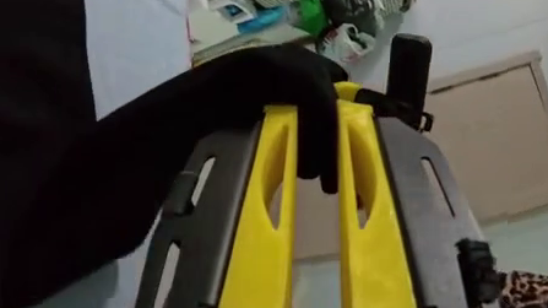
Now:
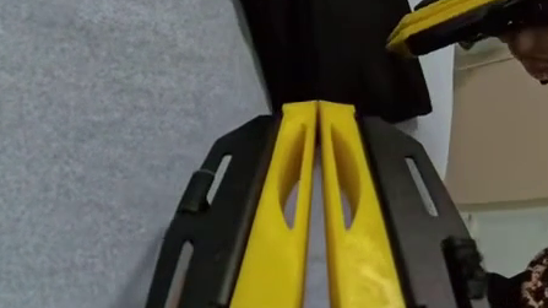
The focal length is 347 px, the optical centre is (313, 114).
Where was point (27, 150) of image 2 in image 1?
out of view
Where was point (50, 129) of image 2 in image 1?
out of view
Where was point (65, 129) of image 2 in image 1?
out of view
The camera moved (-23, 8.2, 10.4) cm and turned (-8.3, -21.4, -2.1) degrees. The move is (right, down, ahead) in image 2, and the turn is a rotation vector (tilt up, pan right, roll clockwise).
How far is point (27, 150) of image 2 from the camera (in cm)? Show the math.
Same point in image 1: out of view, so can't triangulate
Depth ~ 11.3 cm
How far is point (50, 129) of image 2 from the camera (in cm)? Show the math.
Same point in image 1: out of view, so can't triangulate
Depth ~ 12.2 cm
